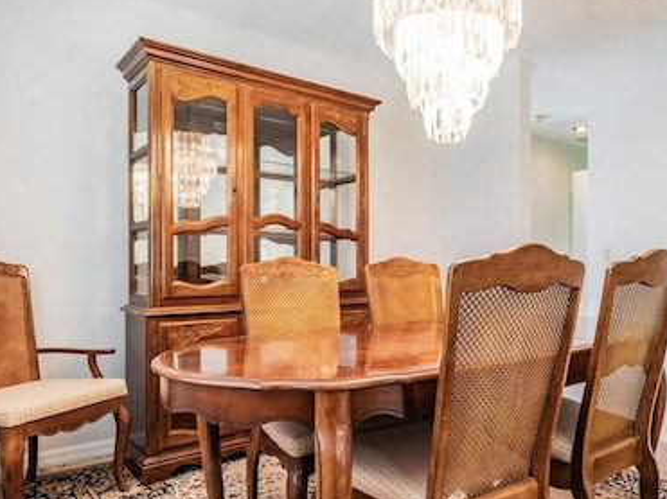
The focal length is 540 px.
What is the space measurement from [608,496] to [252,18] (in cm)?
323

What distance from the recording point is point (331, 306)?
2.48 metres

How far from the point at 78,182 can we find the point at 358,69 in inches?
80.4

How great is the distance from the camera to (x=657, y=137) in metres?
4.11

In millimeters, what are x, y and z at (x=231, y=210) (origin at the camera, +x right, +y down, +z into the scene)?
(-511, -197, 2968)

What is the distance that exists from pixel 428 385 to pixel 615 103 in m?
4.16

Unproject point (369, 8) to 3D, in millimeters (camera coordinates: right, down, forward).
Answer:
(232, -1412, 3238)

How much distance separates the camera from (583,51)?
11.7 feet

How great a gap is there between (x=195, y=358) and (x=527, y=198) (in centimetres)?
284

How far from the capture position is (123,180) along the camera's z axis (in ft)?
10.4

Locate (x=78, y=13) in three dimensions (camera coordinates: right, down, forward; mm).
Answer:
(-1286, -1219, 3126)

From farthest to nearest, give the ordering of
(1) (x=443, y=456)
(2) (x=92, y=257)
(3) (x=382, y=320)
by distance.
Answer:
(2) (x=92, y=257)
(3) (x=382, y=320)
(1) (x=443, y=456)

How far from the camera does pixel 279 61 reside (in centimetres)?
374

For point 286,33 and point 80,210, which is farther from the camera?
point 286,33

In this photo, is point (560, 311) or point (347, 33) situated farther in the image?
point (347, 33)

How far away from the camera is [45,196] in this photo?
300 centimetres

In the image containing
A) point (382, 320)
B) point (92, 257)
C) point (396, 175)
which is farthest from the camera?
point (396, 175)

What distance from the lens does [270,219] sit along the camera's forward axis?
3.09 metres

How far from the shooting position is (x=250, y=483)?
2.05 m

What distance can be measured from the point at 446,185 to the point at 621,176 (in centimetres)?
157

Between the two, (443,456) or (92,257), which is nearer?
(443,456)

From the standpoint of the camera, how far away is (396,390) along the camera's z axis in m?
1.31

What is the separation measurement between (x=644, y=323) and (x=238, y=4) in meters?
2.81
